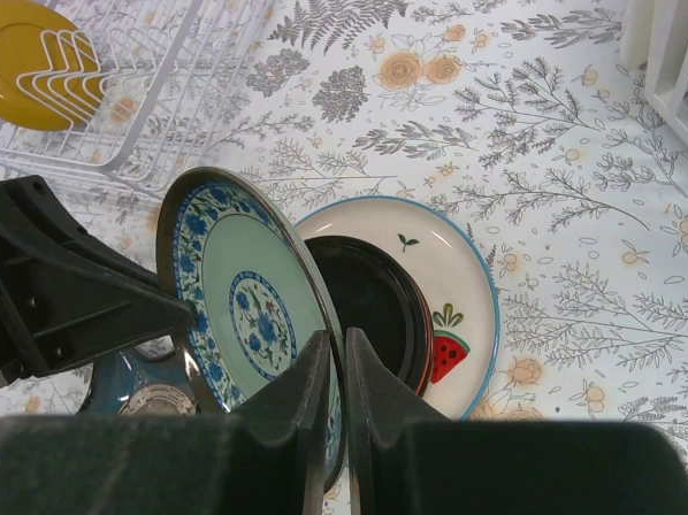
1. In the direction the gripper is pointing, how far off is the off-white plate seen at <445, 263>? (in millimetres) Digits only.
145
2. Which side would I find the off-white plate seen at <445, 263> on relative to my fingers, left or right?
right
